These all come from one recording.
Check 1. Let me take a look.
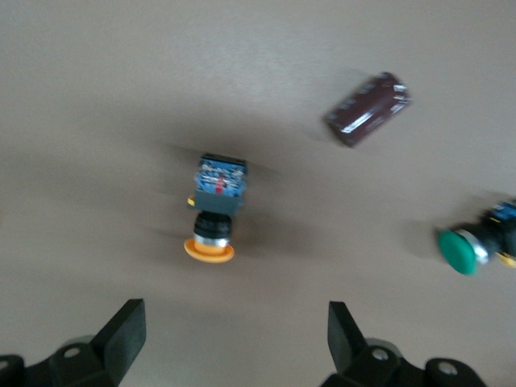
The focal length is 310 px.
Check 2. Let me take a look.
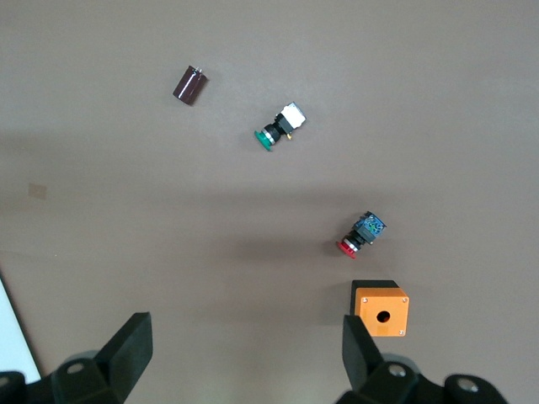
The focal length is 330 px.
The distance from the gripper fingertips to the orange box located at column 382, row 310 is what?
42.7 centimeters in a straight line.
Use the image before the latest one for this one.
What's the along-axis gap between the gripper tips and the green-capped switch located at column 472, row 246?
Approximately 7.9 centimeters.
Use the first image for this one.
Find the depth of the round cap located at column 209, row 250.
23.6 centimeters.
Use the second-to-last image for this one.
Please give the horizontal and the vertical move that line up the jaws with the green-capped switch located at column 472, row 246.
Go 17.8 centimeters to the right and 1.0 centimeters up.
